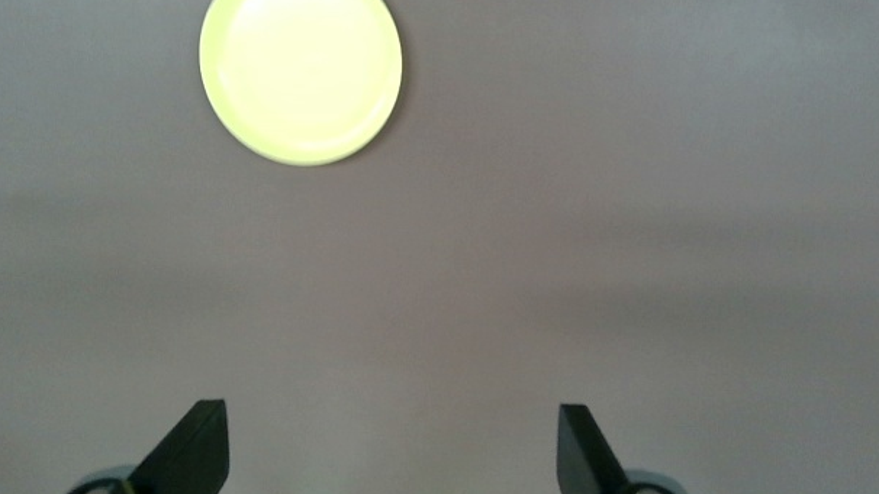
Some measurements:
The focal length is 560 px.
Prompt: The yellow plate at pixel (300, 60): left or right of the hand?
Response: left

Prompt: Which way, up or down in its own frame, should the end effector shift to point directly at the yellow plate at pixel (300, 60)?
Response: up

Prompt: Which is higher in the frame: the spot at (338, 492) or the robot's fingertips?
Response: the robot's fingertips

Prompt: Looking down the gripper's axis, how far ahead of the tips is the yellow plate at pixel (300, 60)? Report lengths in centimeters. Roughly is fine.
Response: 38

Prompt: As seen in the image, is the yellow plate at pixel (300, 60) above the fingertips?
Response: yes

